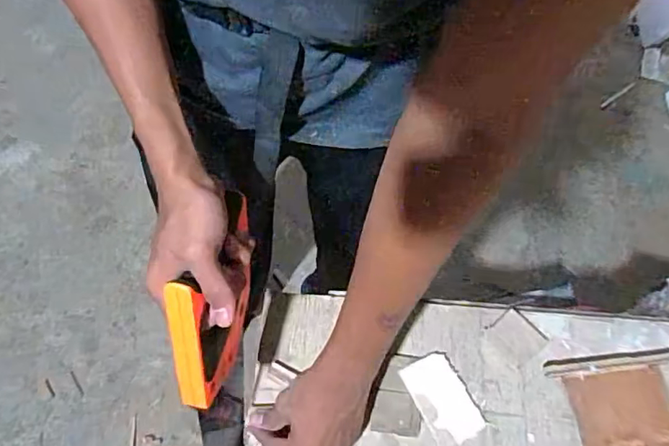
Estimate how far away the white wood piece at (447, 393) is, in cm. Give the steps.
Endpoints: (418, 359), (467, 441)
Physical size ≈ 10.2 cm
Size in pixels = √((467 − 418)² + (441 − 359)²) = 96 px
Focal length ≈ 540 px
Depth = focal length × physical size / size in pixels = 540 × 10.2 / 96 = 57.4 cm
